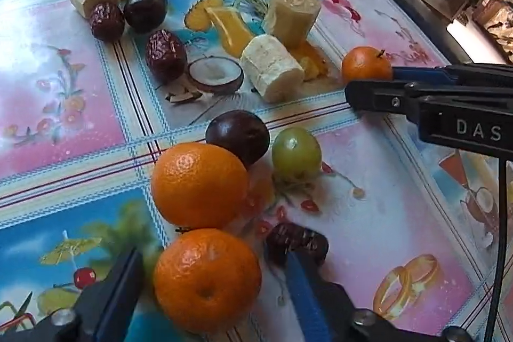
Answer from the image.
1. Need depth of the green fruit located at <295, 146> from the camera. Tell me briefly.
Approximately 136mm.
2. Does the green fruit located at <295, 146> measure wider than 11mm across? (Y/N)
Y
